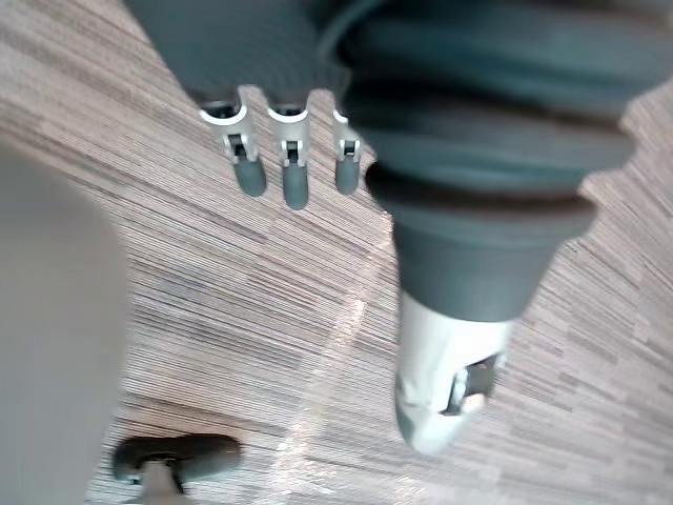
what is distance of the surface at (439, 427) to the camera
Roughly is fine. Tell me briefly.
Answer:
About 8 cm from the camera.
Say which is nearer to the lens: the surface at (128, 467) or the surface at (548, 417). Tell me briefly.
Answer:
The surface at (128, 467), I think.
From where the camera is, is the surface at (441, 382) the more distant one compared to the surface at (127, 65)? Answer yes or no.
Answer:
No
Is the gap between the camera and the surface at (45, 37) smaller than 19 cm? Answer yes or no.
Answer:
No
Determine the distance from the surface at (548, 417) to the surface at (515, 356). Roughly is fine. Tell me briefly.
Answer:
About 24 cm apart.
